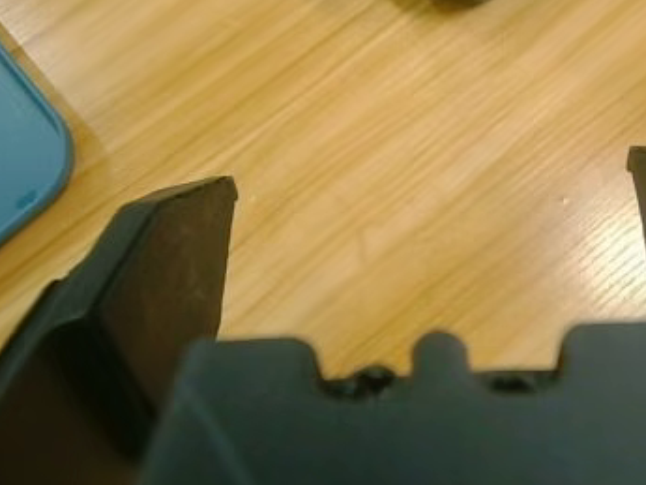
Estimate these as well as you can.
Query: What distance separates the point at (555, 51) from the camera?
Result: 27.8 centimeters
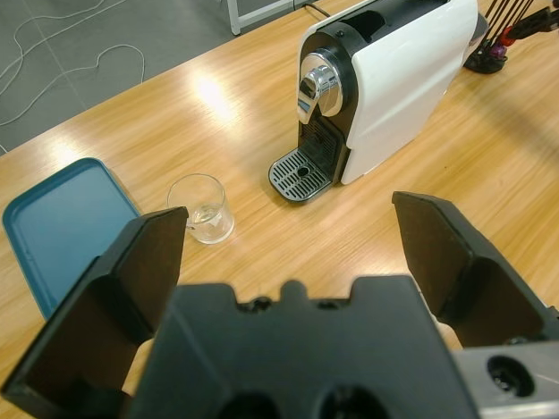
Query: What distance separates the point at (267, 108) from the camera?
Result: 51.1 centimeters
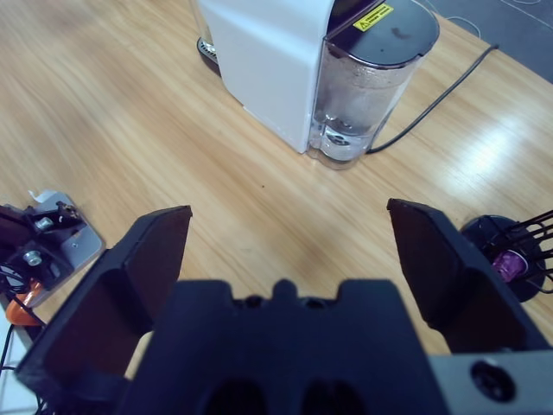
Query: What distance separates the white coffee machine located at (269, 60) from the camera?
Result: 27.7 centimeters
